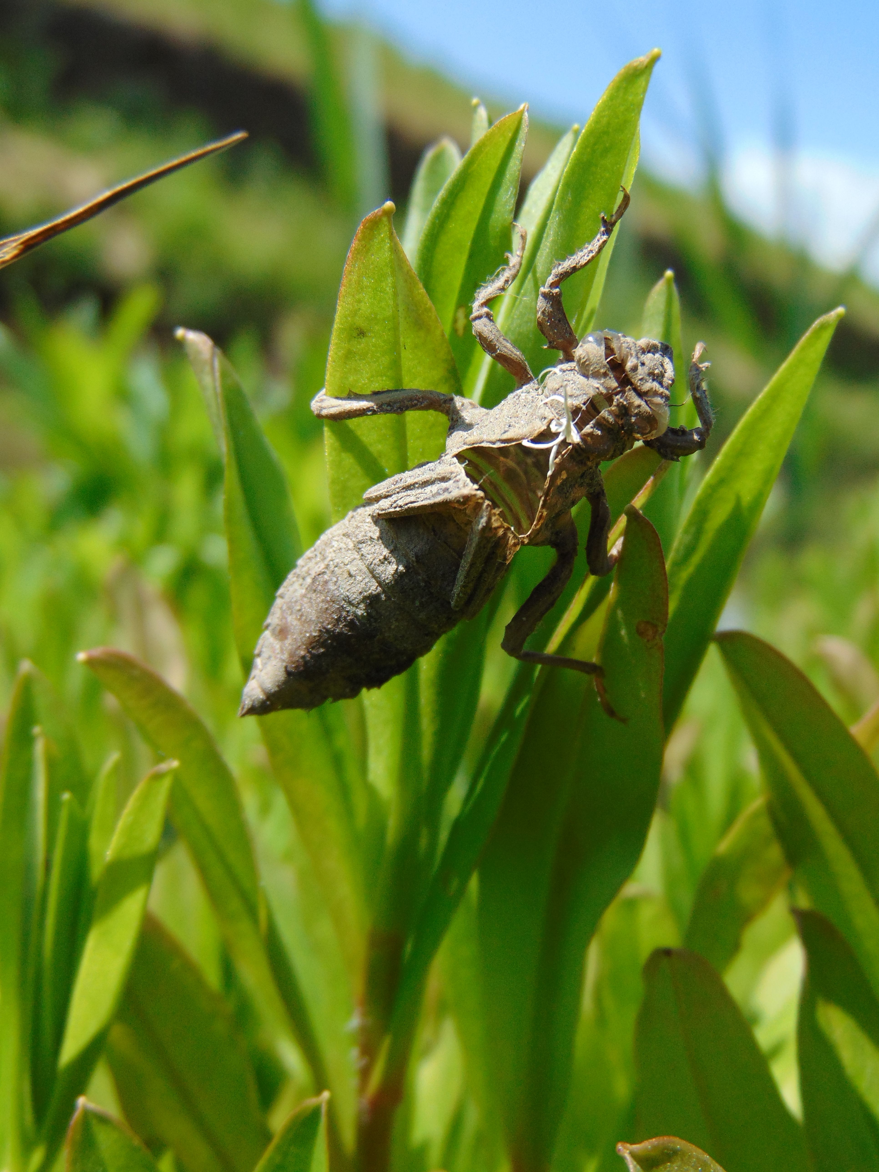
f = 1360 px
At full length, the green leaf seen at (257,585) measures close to three centimetres.
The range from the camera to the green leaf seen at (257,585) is six centimetres.
